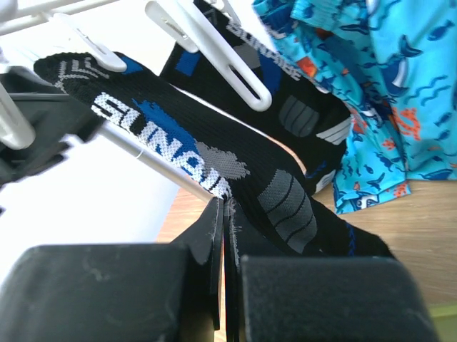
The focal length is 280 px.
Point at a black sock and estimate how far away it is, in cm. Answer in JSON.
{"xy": [233, 162], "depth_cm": 14.7}
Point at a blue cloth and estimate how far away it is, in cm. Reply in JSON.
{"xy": [383, 55], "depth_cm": 22.4}
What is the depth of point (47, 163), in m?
0.243
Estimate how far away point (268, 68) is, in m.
0.295
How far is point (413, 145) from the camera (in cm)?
29.1
